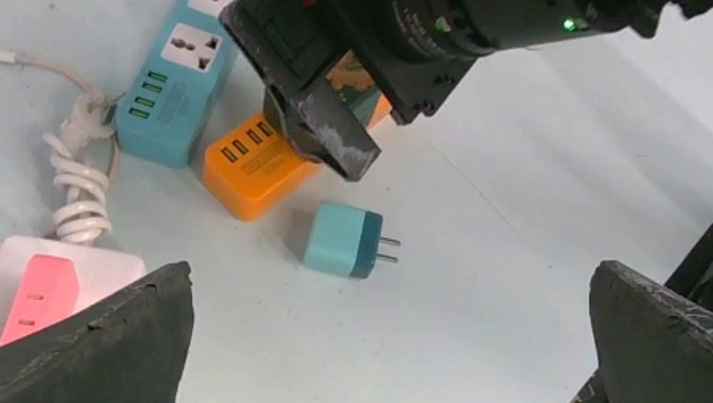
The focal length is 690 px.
The spot at x=697, y=373 sits 9.4 cm from the camera.
The image puts the spot at x=204, y=111 at a depth of 45.9 cm.
Going straight from the spot at x=674, y=349 to the spot at x=597, y=124 covers 50.1 cm.
The 3D distance between the spot at x=84, y=70 and the spot at x=334, y=268 comes to 22.6 cm.
